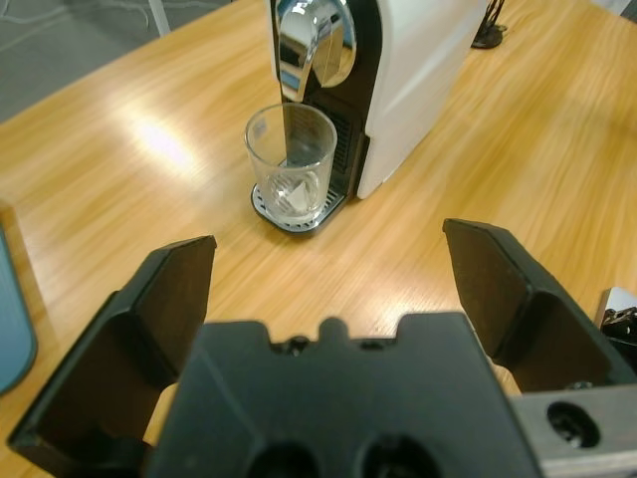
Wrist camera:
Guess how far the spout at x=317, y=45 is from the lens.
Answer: 0.18 m or so.
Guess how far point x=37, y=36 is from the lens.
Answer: 1.56 m or so.
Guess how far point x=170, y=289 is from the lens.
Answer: 0.09 m or so.
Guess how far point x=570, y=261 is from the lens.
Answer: 0.33 m or so.
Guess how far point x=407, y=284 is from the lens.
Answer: 0.30 m or so.
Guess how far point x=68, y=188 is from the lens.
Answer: 0.32 m or so.
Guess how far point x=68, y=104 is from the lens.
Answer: That's 0.38 m.
